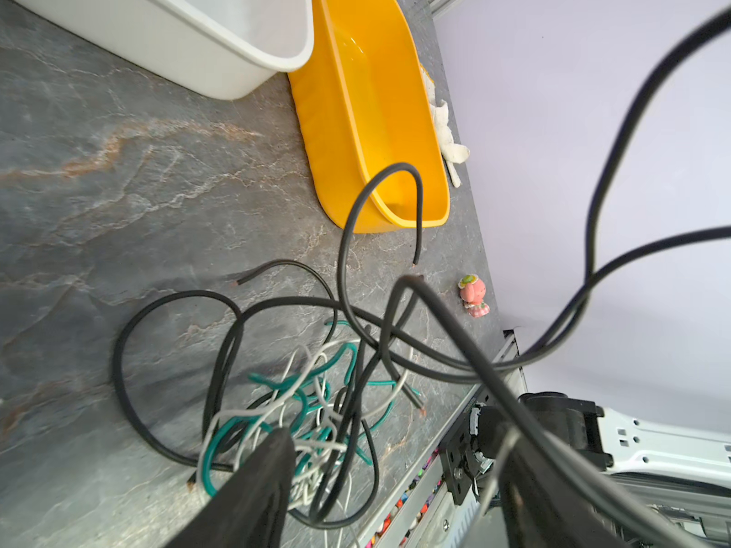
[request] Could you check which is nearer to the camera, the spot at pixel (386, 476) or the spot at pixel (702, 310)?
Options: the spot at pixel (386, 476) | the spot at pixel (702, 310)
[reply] the spot at pixel (386, 476)
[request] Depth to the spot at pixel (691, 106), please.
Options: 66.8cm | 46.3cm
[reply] 46.3cm
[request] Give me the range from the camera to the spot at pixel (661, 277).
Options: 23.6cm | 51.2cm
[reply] 51.2cm
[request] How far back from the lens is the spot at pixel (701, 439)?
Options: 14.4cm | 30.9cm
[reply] 30.9cm
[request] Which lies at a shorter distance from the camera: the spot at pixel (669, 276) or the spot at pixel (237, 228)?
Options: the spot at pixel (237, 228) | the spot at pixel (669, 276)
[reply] the spot at pixel (237, 228)
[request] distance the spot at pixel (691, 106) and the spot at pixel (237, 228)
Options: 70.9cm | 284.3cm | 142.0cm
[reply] 70.9cm
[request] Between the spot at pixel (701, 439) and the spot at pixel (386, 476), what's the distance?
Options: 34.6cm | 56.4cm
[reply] 34.6cm
